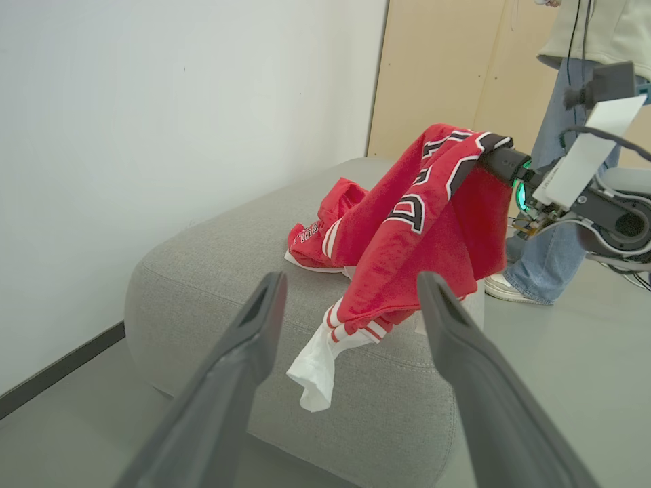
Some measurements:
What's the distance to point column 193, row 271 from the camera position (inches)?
Approximately 21.5 inches.

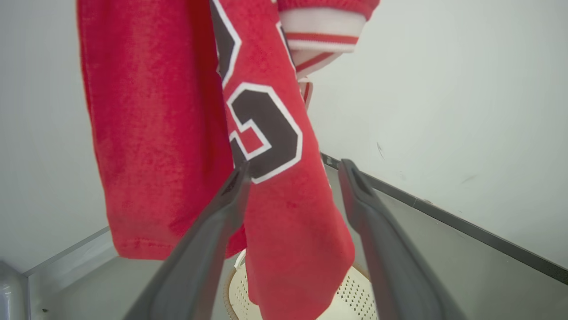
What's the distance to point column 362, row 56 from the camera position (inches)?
Approximately 28.1 inches.

